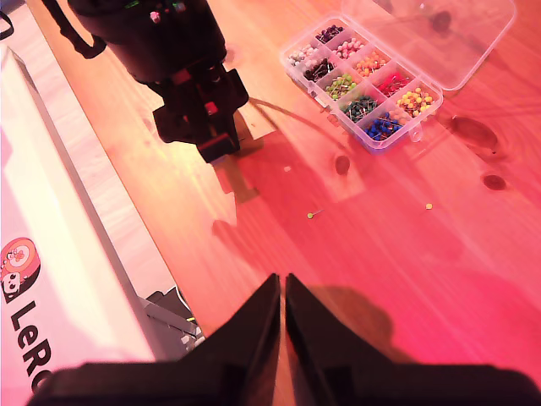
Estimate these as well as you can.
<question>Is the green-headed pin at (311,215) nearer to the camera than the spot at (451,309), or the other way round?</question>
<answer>The spot at (451,309)</answer>
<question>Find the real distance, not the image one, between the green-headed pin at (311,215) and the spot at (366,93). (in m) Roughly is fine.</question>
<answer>Around 0.11 m</answer>
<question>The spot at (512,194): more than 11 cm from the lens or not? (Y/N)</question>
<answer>Y</answer>
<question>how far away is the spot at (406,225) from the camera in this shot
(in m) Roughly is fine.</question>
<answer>Around 0.26 m</answer>
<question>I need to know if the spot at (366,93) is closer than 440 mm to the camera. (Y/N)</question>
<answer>Y</answer>
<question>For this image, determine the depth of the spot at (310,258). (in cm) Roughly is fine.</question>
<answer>Around 26 cm</answer>
